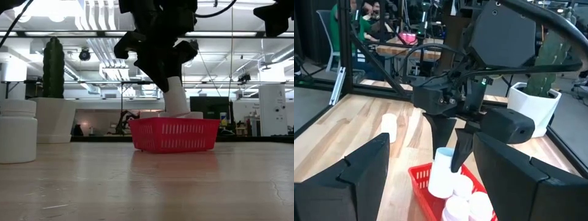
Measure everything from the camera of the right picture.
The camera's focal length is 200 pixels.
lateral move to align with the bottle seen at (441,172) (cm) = right by 2.5
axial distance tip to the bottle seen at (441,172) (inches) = 6.0
